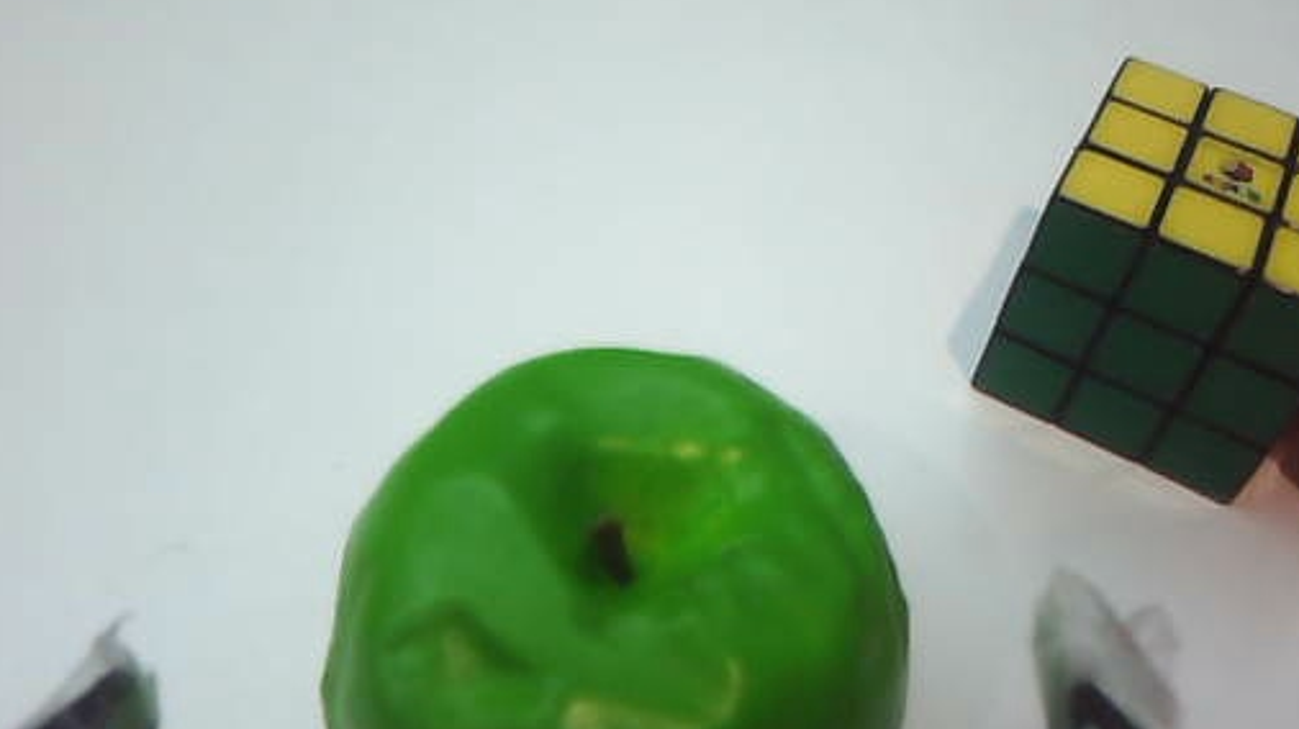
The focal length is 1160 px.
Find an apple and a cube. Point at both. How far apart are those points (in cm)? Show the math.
Apple: at (619, 630), depth: about 13.4 cm
Cube: at (1184, 299), depth: about 21.6 cm
Difference across the image: about 10.5 cm
Depth difference = 21.6 - 13.4 = 8.2 cm
Total distance = sqrt(difference across the image^2 + depth difference^2) = sqrt(10.5^2 + 8.2^2) = 13.3 cm
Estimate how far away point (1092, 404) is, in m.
0.243
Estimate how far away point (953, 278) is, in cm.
28.2
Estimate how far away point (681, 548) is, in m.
0.146
